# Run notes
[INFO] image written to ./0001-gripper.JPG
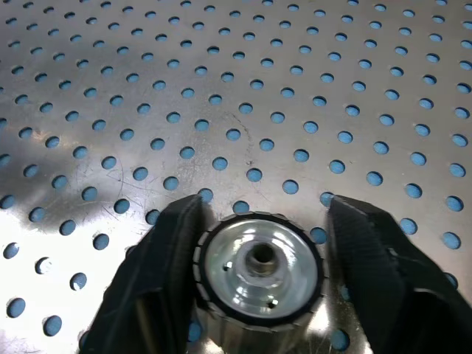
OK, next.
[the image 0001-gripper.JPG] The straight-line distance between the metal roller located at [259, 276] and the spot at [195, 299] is 2 centimetres.
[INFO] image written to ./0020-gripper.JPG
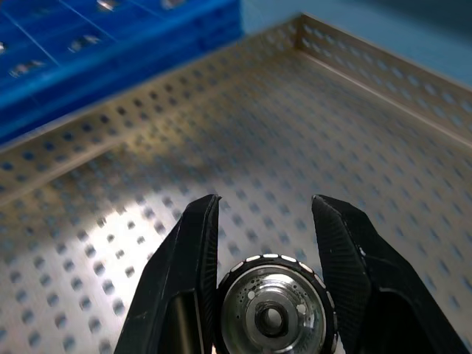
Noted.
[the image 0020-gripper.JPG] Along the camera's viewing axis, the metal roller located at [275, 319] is 8 centimetres out.
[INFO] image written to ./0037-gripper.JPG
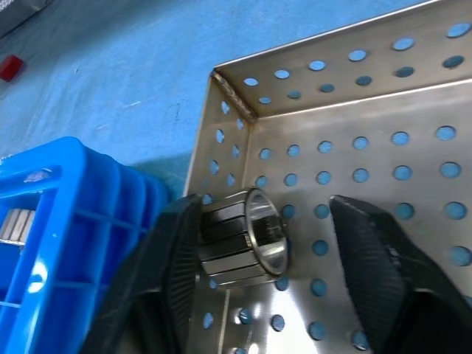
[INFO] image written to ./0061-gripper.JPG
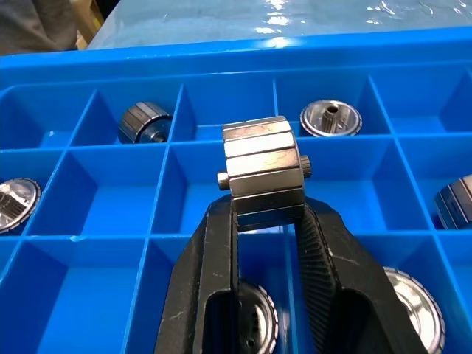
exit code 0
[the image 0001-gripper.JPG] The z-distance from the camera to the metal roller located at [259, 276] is 8 centimetres.
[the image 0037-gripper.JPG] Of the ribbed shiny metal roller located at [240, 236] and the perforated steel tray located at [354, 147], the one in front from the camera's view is the ribbed shiny metal roller.
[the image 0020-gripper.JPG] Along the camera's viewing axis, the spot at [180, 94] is 27 centimetres out.
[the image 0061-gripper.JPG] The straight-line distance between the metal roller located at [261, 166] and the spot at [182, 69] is 9 centimetres.
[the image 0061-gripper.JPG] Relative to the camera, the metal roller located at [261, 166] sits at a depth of 9 centimetres.
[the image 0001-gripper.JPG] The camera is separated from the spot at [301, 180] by 12 centimetres.
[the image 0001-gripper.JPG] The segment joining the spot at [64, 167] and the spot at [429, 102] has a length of 17 centimetres.
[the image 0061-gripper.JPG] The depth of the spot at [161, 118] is 15 centimetres.
